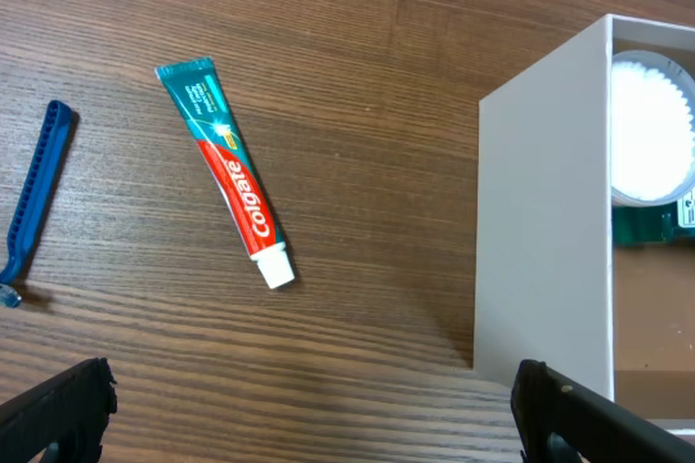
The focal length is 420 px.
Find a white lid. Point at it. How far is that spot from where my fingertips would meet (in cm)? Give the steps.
Where the fingertips would meet: at (310, 380), depth ≈ 9.5 cm
White lid: at (272, 263), depth ≈ 23.7 cm
Ahead = object depth − fingertip depth = 23.7 − 9.5 = 14.2 cm
Right of the fingertips ≈ -2.3 cm
Down from the fingertips ≈ -1.6 cm
Straight-line distance = √(ahead² + right² + down²) = √(14.2² + (-2.3)² + (-1.6)²) = 14.5 cm
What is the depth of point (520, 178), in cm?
23.8
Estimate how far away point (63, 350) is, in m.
0.232
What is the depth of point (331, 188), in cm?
26.6
